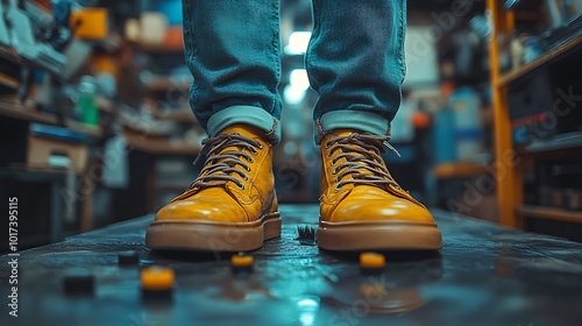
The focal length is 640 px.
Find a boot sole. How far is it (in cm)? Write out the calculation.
Pixel: (212, 234)
Edge pixels: (146, 238), (279, 231)
Apparent span = sqrt((279 - 146)^2 + (238 - 231)^2) = 133 px
True span: about 16.5 cm
Depth = focal length * true span / apparent span = 640 * 16.5 / 133 = 79.4 cm
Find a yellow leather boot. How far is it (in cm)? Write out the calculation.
Pixel: (224, 199)
Edge pixels: (181, 248), (270, 144)
Apparent span = sqrt((270 - 181)^2 + (248 - 144)^2) = 137 px
True span: about 18.1 cm
Depth = focal length * true span / apparent span = 640 * 18.1 / 137 = 84.6 cm
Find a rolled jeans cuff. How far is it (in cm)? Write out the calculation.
Pixel: (350, 122)
Edge pixels: (314, 123), (389, 122)
Apparent span = sqrt((389 - 314)^2 + (123 - 122)^2) = 75 px
True span: about 10.7 cm
Depth = focal length * true span / apparent span = 640 * 10.7 / 75 = 91.3 cm
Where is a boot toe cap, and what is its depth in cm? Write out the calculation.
Pixel: (382, 211)
Edge pixels: (334, 211), (431, 214)
Apparent span = sqrt((431 - 334)^2 + (214 - 211)^2) = 97 px
True span: about 11.9 cm
Depth = focal length * true span / apparent span = 640 * 11.9 / 97 = 78.5 cm
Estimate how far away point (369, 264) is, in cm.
70.7
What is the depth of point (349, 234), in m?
0.782
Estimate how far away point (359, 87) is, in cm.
90.9
